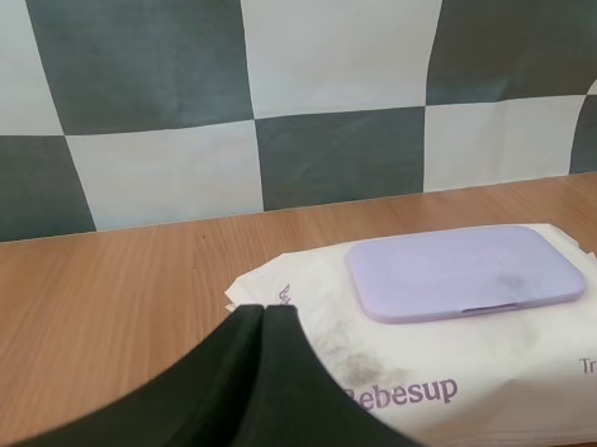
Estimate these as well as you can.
Measured in 3D, the distance from pixel x=23, y=405 to pixel x=211, y=251 is 16.6 centimetres.
The distance of pixel x=121, y=276 from pixel x=71, y=260 is about 5.5 centimetres.
The camera is separated from pixel x=121, y=276 by 38.7 centimetres.
